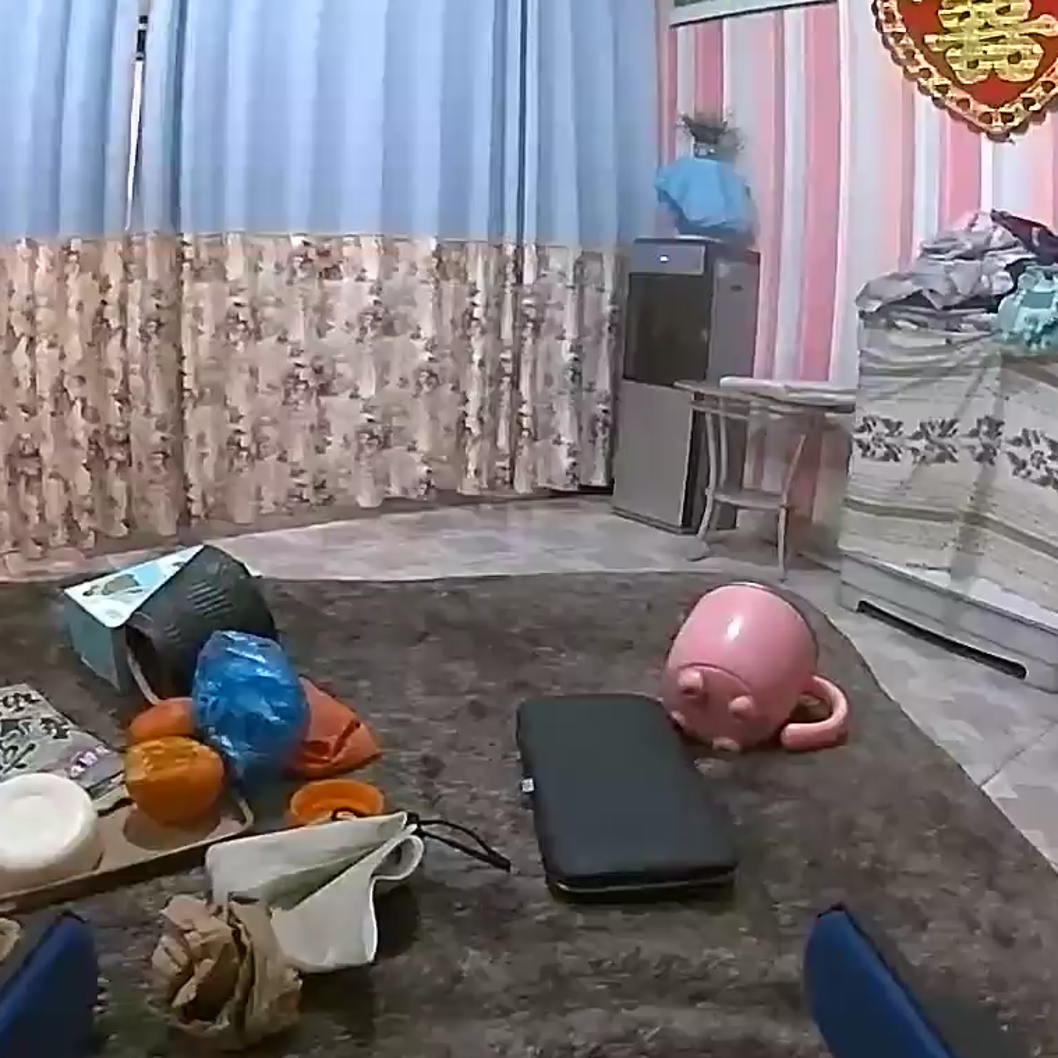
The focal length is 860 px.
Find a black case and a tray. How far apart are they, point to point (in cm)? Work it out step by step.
Black case: at (626, 796), depth ≈ 37.2 cm
Tray: at (89, 859), depth ≈ 32.8 cm
Difference in the image plane ≈ 22.8 cm
Depth difference = 37.2 − 32.8 = 4.4 cm
Distance = √(difference in the image plane² + depth difference²) = √(22.8² + 4.4²) = 23.2 cm
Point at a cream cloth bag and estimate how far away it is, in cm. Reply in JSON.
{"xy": [326, 873], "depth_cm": 30.4}
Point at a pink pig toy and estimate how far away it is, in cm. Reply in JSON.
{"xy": [745, 671], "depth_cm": 42.1}
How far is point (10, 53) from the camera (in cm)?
167.7
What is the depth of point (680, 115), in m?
2.691
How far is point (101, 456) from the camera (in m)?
2.300
